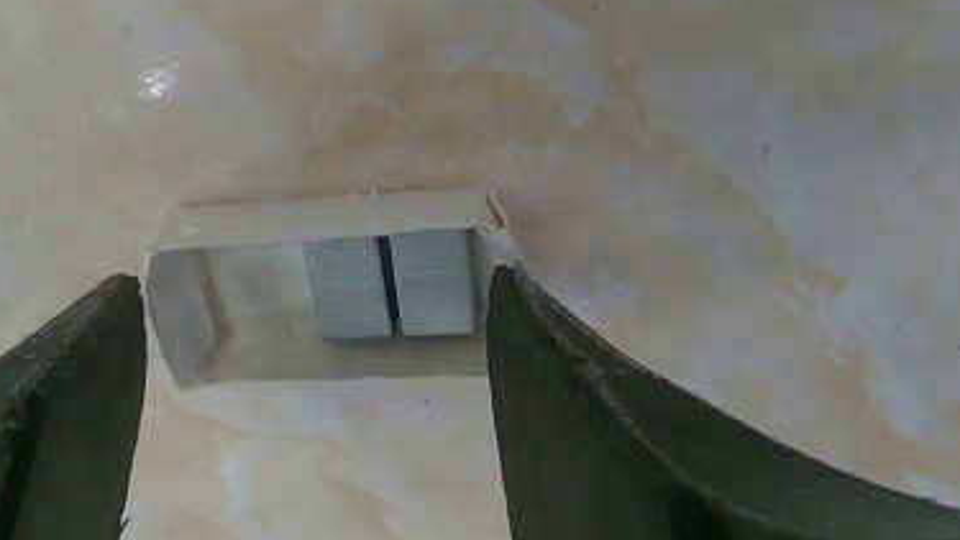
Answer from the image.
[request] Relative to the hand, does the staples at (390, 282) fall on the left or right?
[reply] right
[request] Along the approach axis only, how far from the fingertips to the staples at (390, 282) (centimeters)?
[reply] 1.1
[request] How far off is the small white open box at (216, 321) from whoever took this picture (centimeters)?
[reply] 17.6
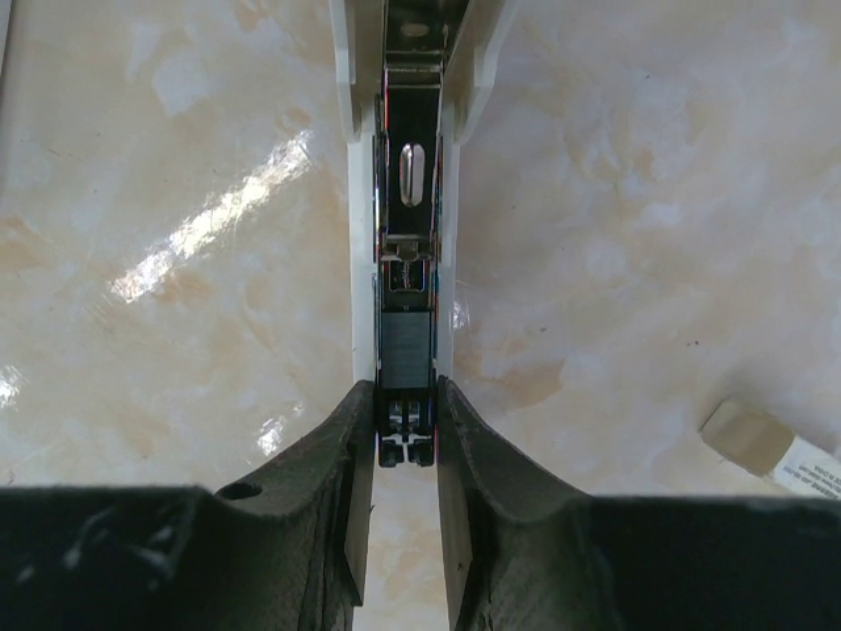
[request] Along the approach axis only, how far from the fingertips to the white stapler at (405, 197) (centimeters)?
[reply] 1.2
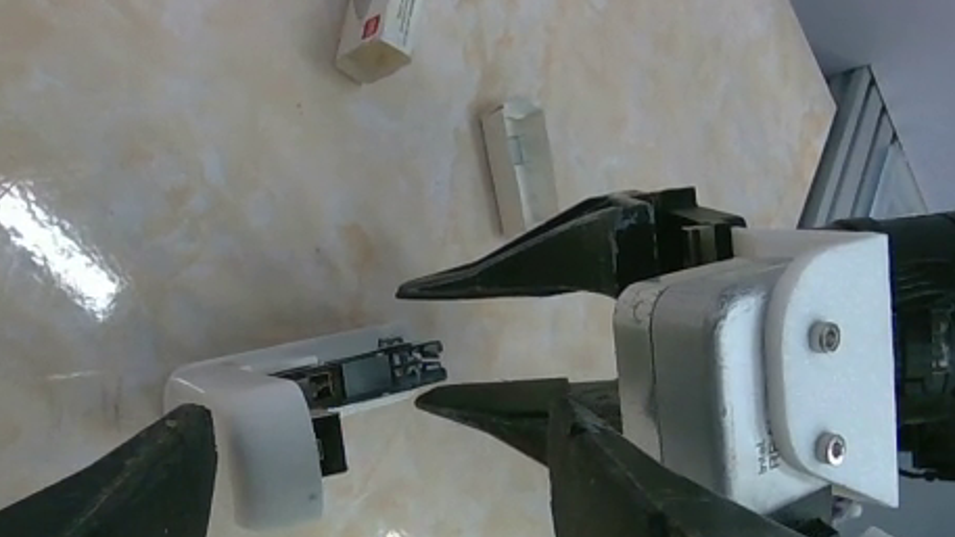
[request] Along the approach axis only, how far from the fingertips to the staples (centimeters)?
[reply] 19.2
